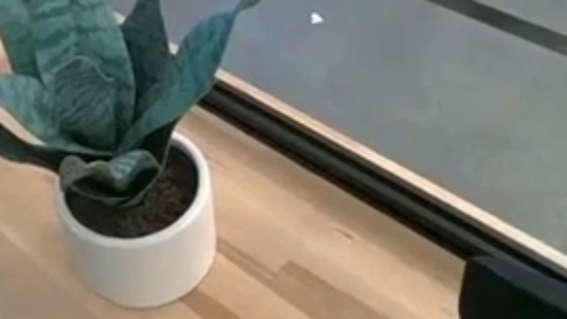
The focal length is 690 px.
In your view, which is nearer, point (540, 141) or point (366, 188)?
point (366, 188)

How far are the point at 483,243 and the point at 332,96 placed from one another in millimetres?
1558

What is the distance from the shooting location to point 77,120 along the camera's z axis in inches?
14.15

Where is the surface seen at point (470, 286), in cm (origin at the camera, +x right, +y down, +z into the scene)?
(2.8, 2.0, 11.2)

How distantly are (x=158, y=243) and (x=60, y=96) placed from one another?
4.07 inches

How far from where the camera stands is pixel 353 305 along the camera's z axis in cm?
45.9

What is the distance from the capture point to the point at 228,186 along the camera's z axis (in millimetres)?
521

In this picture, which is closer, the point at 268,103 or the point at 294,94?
the point at 268,103

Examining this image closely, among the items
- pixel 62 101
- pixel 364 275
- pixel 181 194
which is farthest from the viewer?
pixel 364 275

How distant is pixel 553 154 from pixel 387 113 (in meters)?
0.417

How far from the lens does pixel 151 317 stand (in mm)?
445

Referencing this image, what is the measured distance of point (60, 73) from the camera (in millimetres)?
367

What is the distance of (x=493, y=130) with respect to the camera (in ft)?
6.330

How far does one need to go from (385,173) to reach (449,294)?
9.7 cm

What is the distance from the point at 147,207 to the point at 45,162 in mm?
86

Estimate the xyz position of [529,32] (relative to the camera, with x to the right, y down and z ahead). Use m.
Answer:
(0.711, -0.373, 2.203)

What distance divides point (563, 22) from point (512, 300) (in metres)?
2.313

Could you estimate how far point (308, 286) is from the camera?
467 millimetres

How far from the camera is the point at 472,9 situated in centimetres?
227.8

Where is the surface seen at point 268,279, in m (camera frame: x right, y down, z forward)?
(-0.012, 0.081, 0.469)

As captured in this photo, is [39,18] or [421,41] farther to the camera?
[421,41]

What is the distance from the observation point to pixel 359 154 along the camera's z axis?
52.6 centimetres

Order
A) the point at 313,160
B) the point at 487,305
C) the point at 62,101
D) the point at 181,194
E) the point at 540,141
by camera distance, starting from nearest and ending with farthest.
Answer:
1. the point at 487,305
2. the point at 62,101
3. the point at 181,194
4. the point at 313,160
5. the point at 540,141
